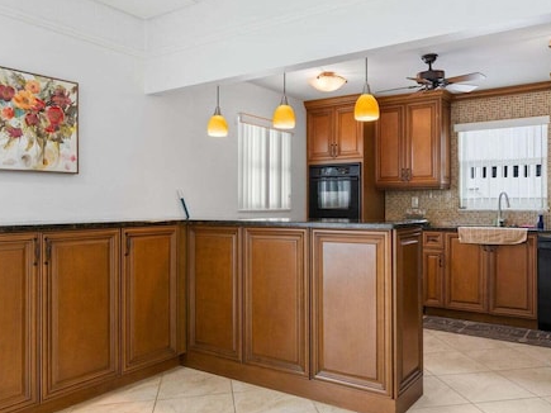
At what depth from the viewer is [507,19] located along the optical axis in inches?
90.6

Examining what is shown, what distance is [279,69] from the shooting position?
3.14 m

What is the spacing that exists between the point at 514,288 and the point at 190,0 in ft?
12.9

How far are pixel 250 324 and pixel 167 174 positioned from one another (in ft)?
5.00

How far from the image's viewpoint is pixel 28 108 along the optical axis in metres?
3.11

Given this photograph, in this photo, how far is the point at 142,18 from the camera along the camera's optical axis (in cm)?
378

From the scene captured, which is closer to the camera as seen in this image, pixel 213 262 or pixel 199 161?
pixel 213 262

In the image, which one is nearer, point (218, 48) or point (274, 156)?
point (218, 48)

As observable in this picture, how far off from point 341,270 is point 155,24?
2432 millimetres

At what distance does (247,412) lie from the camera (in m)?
2.83

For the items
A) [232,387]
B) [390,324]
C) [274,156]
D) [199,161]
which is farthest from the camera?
[274,156]

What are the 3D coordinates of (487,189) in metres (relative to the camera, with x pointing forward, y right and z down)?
(5.39, 2.45, -0.20)

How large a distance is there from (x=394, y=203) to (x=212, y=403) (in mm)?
3883

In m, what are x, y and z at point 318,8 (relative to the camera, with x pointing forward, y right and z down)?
(2.91, 0.27, -1.22)

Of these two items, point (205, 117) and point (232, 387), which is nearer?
point (232, 387)

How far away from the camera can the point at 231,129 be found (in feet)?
15.8

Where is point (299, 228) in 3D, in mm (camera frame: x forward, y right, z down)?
(3019, 155, 140)

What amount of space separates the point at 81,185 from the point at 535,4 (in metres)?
2.98

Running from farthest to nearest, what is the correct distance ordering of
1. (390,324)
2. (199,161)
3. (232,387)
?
(199,161) > (232,387) > (390,324)

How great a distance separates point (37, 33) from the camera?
318 centimetres

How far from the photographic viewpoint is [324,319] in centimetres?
292

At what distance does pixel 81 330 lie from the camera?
3.01 metres

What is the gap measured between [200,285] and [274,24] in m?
1.92
